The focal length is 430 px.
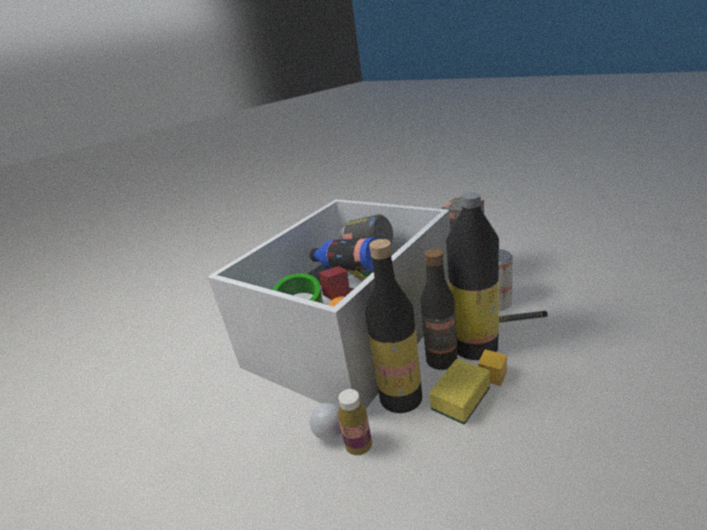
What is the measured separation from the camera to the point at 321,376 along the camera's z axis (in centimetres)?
73.7

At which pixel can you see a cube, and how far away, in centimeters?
(494, 366), 74.0 centimeters

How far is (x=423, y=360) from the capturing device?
837mm

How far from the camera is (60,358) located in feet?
3.404

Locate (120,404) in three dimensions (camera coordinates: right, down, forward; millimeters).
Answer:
(-461, 276, 860)

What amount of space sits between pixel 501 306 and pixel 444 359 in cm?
21.7

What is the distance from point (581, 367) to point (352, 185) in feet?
4.288

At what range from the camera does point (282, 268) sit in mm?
943

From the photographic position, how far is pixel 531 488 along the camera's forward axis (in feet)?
1.915

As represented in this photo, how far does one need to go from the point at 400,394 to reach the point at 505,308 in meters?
0.353

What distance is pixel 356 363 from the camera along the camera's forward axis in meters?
0.702

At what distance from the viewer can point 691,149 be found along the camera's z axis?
1.631 meters

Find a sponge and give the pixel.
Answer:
[459,390]

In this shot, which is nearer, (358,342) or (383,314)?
(383,314)

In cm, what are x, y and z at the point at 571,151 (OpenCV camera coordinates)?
(91.9, -47.9, 183.2)

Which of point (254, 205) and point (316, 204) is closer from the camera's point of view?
point (316, 204)

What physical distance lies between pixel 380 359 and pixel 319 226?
1.413 ft

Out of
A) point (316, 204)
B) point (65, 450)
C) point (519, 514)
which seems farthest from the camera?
point (316, 204)

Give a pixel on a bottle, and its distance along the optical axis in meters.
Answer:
(438, 314), 0.748 meters

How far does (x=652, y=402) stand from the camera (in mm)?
675
